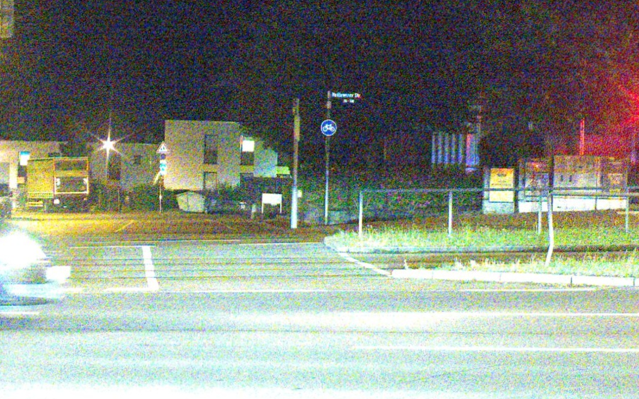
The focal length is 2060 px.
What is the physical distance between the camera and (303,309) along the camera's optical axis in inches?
818

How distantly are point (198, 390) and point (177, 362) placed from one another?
1.69 metres

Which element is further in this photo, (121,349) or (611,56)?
(611,56)

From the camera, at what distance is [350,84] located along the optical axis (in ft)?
193

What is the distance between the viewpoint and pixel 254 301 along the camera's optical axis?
72.5 feet

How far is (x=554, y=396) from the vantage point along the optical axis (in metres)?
14.2

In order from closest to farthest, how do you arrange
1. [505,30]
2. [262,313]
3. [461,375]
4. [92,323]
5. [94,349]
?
1. [461,375]
2. [94,349]
3. [92,323]
4. [262,313]
5. [505,30]

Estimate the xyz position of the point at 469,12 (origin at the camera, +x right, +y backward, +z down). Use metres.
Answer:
(3.83, -52.88, -4.77)

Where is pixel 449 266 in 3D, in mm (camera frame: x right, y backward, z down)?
(1818, -28961, 931)

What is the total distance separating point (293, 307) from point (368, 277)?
5424mm

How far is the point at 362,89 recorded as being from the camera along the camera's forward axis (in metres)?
58.3

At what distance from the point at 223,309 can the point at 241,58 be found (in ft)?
194

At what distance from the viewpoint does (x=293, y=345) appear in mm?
17281

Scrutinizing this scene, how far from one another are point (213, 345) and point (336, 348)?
1057 mm

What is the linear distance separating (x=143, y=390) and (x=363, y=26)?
144 feet

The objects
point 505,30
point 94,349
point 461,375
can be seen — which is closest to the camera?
point 461,375

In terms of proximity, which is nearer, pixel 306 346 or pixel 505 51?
pixel 306 346

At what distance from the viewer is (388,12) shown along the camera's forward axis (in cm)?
5784

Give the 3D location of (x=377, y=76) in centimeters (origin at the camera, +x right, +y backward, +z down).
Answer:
(163, -5825, -345)

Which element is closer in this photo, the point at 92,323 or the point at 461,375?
the point at 461,375

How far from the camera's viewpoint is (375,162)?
67276 millimetres

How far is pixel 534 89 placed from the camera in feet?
173

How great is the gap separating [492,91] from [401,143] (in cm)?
918
